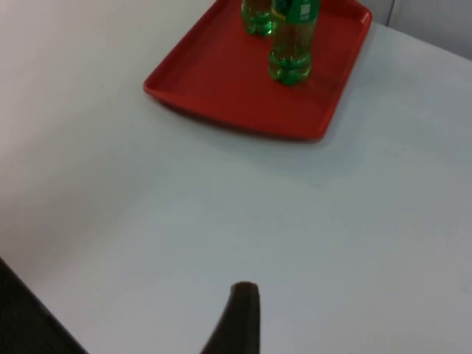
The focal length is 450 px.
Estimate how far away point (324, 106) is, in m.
0.614
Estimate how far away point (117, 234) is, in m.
0.476
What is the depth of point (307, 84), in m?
0.645
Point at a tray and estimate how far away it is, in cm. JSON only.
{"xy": [212, 77], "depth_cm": 65.4}
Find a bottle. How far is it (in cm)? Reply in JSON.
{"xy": [296, 16], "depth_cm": 55.6}
